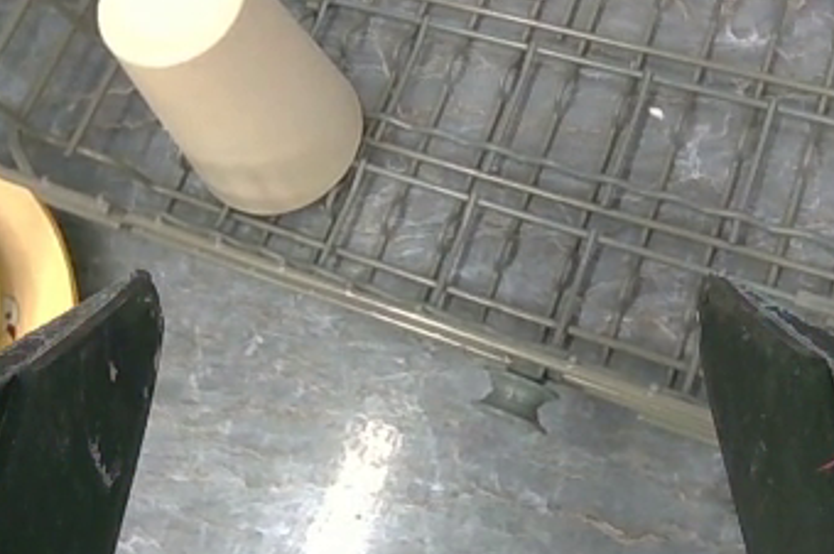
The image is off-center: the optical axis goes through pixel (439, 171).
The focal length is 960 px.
Q1. Using the camera's axis convention (x right, y down, z forward), give the vector in millimetres that goes from the gripper's fingertips to the beige cup.
A1. (-72, -47, 241)

